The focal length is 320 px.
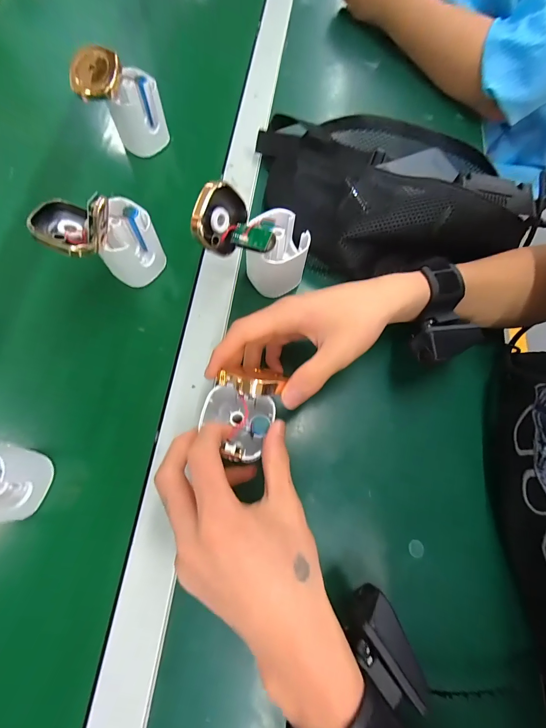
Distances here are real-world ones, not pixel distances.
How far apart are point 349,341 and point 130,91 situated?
1.243 feet

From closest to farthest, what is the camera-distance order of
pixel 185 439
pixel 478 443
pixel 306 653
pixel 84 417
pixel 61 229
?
1. pixel 306 653
2. pixel 185 439
3. pixel 61 229
4. pixel 478 443
5. pixel 84 417

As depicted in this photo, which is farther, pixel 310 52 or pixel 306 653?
pixel 310 52

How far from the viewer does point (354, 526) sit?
293 mm

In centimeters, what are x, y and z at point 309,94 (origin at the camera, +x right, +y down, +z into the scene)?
(5.2, -38.5, 46.3)

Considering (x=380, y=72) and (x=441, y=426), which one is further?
(x=380, y=72)

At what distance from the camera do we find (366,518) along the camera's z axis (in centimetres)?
29.7

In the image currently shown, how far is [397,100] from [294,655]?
61.6 cm

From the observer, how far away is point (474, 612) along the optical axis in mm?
261

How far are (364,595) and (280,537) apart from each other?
8.7cm

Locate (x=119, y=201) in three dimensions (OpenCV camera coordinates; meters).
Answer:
(-0.146, -0.155, 0.310)

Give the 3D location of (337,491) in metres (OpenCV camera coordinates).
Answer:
(0.062, 0.122, 0.309)

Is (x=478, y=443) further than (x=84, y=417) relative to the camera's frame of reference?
No

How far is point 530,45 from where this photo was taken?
1.242 ft

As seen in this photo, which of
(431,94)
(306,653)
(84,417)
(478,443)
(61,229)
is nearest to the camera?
(306,653)

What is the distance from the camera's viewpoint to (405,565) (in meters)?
0.275

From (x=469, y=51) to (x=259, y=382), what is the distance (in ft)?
1.914

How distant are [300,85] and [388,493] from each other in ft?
1.793

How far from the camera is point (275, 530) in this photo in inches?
7.54

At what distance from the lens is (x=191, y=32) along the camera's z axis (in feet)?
3.779

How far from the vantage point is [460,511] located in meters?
0.297

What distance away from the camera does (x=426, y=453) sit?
320 mm

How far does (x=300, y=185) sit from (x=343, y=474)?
31.6 centimetres
